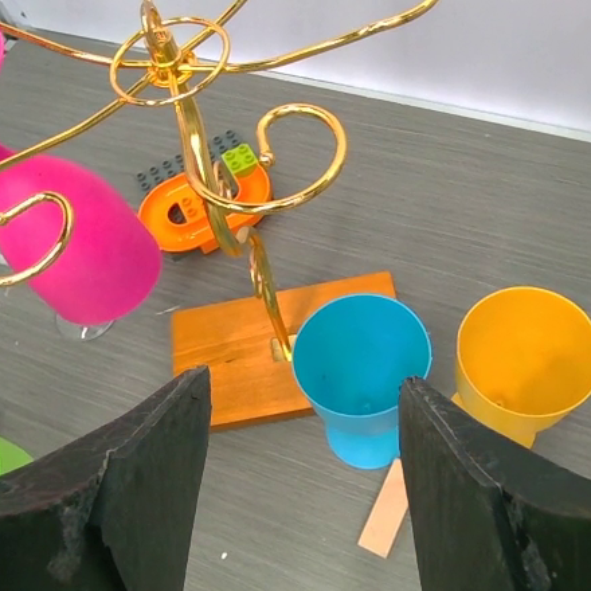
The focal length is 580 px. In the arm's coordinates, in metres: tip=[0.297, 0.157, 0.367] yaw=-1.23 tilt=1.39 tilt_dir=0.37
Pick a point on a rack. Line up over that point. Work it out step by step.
Rack: pixel (195, 125)
Where the gripper would land: (369, 561)
Offset right in the picture ≈ -0.060 m
Offset up in the picture ≈ 0.159 m
Picture right, in the arm's axes = (cos(yaw), sin(yaw)) = (cos(-1.23), sin(-1.23)) = (0.334, -0.942)
Picture up, in the arm's axes = (-sin(yaw), cos(yaw)) = (0.942, 0.334)
Move = offset right · picture right + offset up · picture up = -0.060 · (0.334, -0.942) + 0.159 · (0.942, 0.334) = (0.130, 0.110) m
New position = tip + move = (0.297, 0.157) + (0.130, 0.110) = (0.427, 0.267) m
Distance to move = √(0.130² + 0.110²) = 0.170 m
Lined up to begin with (within 0.02 m)? 0.170 ≥ 0.02, so no
